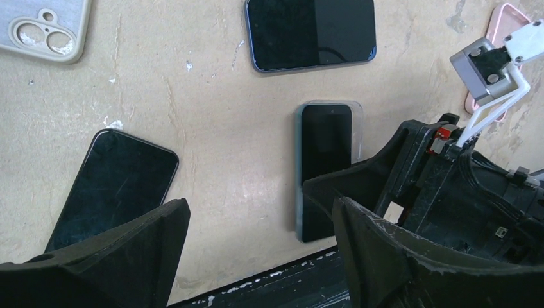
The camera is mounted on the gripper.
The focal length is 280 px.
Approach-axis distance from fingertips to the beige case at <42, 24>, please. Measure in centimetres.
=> about 13.1 cm
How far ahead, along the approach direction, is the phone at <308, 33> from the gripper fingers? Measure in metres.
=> about 0.196 m
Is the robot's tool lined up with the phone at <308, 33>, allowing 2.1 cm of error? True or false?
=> false
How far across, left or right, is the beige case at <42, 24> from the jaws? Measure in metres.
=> 0.168 m left
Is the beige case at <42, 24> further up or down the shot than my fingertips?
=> up
